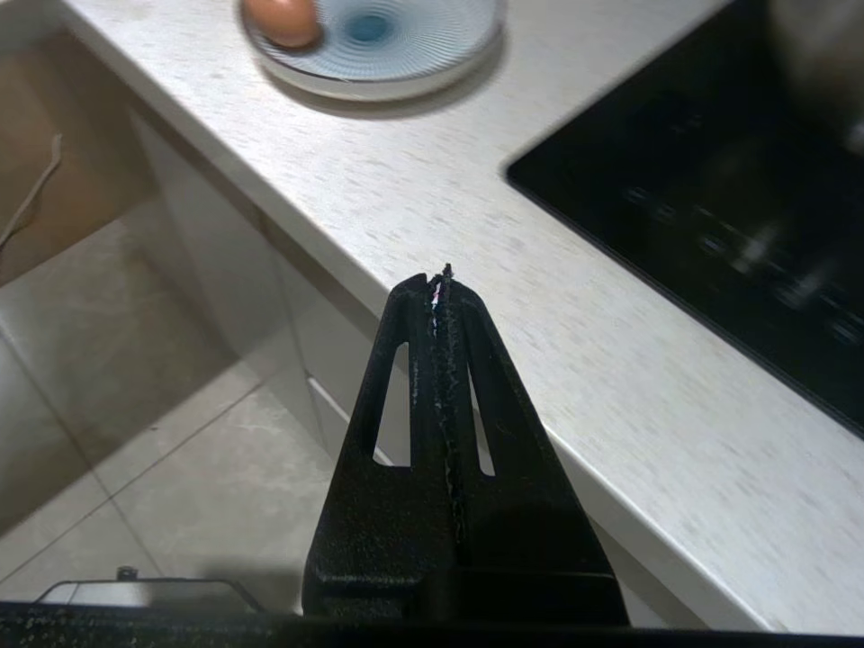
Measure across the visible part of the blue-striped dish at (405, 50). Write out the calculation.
Physical size ≈ 14.5 cm
Opposite edges: (257, 50), (488, 50)
Apparent size = 488 - 257 = 231 px
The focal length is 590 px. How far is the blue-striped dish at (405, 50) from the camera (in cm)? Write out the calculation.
Depth = focal length · physical size / apparent size = 590 · 14.5 / 231 = 37.0 cm
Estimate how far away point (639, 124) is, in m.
0.34
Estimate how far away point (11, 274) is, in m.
1.33
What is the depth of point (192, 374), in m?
1.19
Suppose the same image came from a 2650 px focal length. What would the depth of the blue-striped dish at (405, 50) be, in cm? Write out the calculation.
Depth = focal length · physical size / apparent size = 2650 · 14.5 / 231 = 166.3 cm
